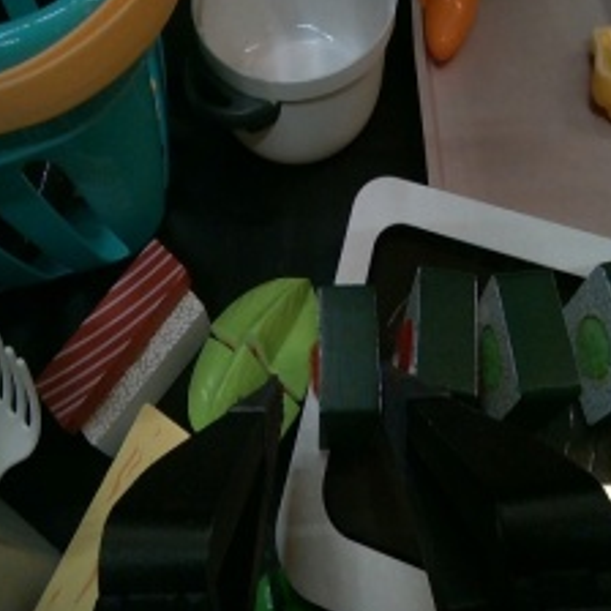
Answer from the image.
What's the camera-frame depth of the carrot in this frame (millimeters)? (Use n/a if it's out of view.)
280
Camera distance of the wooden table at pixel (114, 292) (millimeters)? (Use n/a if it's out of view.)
n/a
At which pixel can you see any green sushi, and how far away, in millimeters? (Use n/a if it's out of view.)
(454, 339), 145 millimetres
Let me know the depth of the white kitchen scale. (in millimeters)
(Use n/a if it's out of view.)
n/a
